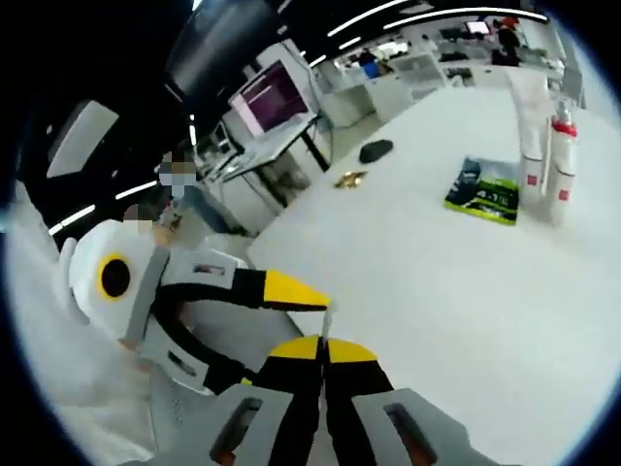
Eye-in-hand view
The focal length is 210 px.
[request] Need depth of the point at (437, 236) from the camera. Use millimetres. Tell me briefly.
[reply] The distance between the lens and the point at (437, 236) is 240 millimetres.
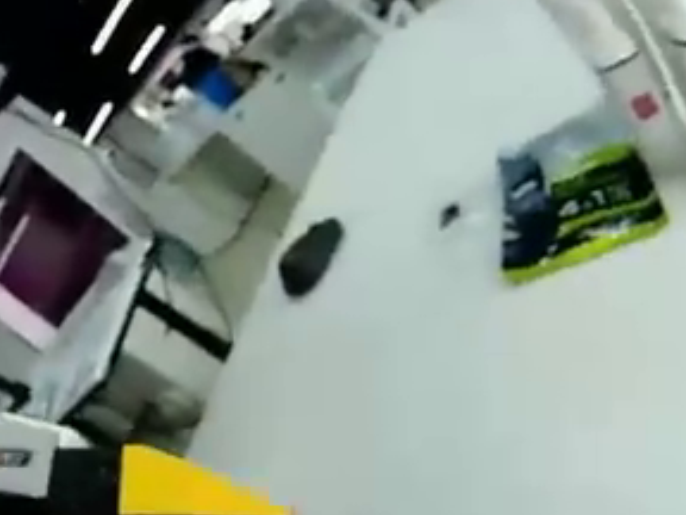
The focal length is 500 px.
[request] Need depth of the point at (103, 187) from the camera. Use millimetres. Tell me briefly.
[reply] The distance between the lens and the point at (103, 187) is 642 millimetres.
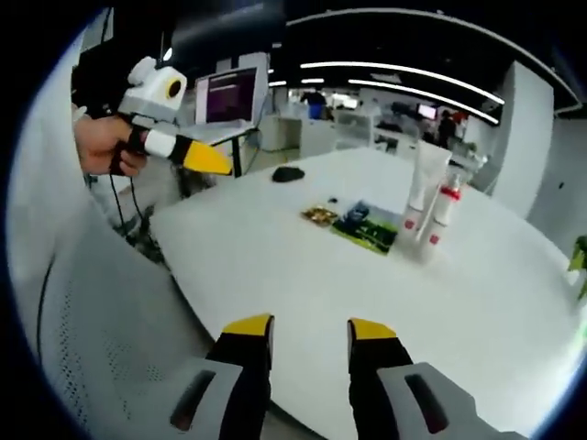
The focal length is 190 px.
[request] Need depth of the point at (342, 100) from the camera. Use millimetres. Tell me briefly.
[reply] The distance between the lens and the point at (342, 100) is 4141 millimetres.
